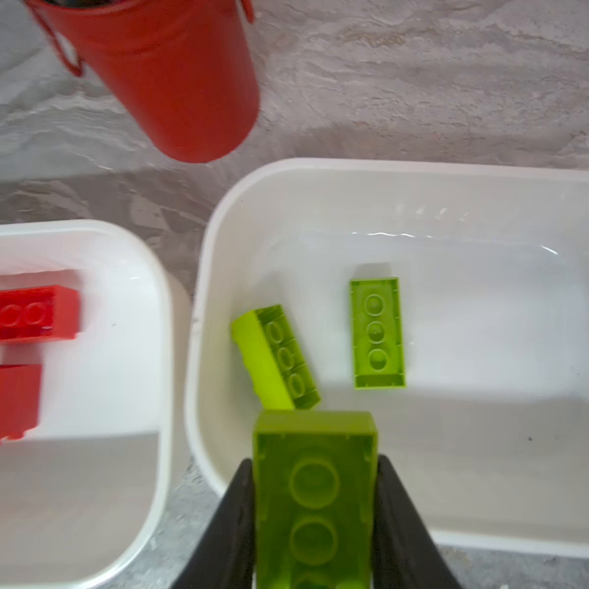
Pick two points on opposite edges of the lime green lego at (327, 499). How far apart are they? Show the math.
True size: about 2.8 cm
Endpoints: (255, 499), (373, 499)
Apparent size = 373 - 255 = 118 px
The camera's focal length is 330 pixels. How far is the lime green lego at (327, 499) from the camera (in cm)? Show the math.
Distance from the camera = focal length * true size / apparent size = 330 * 2.8 / 118 = 7.8 cm
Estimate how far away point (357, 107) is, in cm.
24.7
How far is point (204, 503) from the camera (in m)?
0.211
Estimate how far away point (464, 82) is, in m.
0.246
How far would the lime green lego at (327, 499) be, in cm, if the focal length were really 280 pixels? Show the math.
Distance from the camera = focal length * true size / apparent size = 280 * 2.8 / 118 = 6.6 cm
